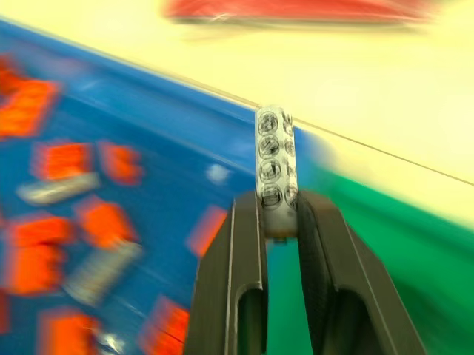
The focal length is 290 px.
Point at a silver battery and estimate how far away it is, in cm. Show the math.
Pixel: (277, 179)
Edges: (256, 172), (295, 171)
Size in the image = sqrt((295 - 256)**2 + (172 - 171)**2) = 39 px
True size ~ 1.3 cm
Distance from the camera = focal length * true size / size in the image = 290 * 1.3 / 39 = 9.7 cm
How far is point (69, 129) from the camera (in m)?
0.25
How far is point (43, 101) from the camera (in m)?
0.26
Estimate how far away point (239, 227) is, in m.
0.07
